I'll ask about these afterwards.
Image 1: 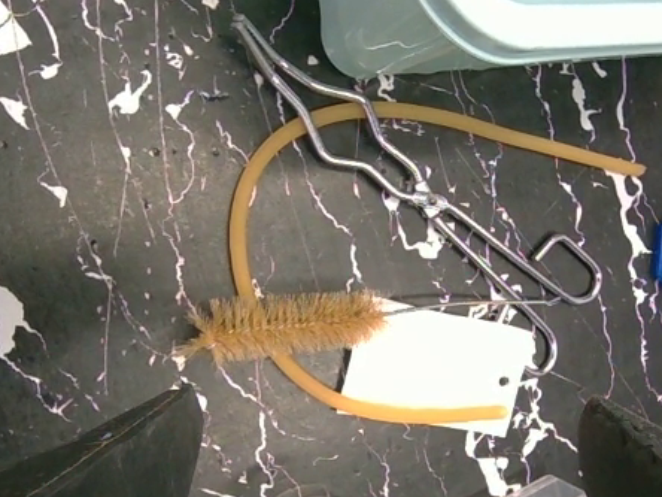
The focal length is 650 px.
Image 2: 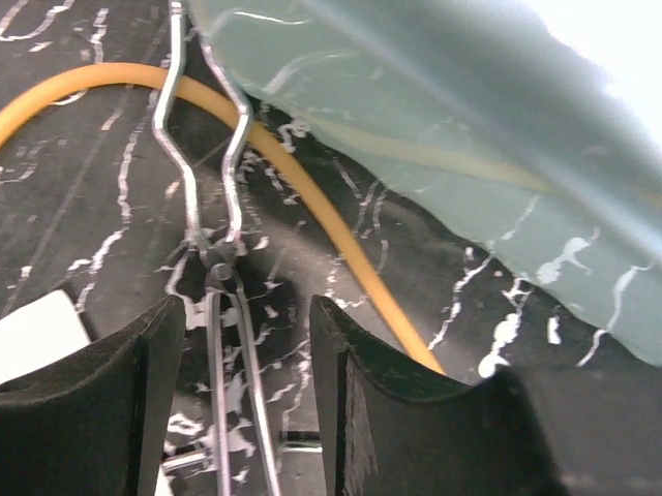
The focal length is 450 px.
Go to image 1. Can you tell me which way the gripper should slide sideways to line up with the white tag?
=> Right
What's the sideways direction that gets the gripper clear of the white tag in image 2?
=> Right
